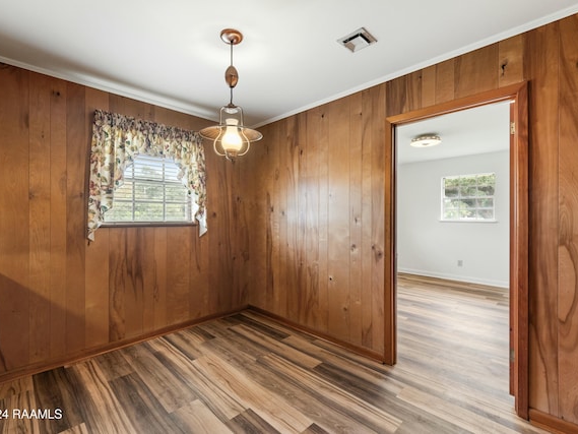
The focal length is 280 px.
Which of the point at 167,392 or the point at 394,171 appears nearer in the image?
the point at 167,392

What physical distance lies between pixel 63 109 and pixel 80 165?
1.59ft

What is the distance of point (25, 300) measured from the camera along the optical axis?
2301mm

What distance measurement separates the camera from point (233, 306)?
369 centimetres

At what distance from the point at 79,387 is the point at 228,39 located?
109 inches

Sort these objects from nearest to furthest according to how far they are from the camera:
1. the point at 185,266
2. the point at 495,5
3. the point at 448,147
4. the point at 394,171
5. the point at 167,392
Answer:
the point at 495,5, the point at 167,392, the point at 394,171, the point at 185,266, the point at 448,147

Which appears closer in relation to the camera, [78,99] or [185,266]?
[78,99]

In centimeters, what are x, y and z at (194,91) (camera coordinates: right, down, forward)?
(-93, -124, 280)

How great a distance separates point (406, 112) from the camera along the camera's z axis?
7.60 feet

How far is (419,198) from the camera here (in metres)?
6.17

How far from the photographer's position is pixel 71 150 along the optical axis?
251 centimetres

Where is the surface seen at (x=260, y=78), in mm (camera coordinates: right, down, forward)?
(-250, -1238, 2513)

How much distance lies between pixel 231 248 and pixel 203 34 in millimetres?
2406

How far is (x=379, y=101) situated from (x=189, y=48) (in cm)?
162

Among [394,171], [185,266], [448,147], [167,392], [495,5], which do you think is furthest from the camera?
[448,147]

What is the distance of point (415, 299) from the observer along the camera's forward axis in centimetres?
433

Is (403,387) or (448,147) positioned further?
(448,147)

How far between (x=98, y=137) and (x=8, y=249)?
113 centimetres

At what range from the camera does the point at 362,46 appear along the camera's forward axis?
78.9 inches

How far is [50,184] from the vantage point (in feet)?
7.92

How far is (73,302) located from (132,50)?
2161 millimetres

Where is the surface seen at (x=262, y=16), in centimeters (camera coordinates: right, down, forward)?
(-16, -124, 174)

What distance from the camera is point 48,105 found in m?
2.41
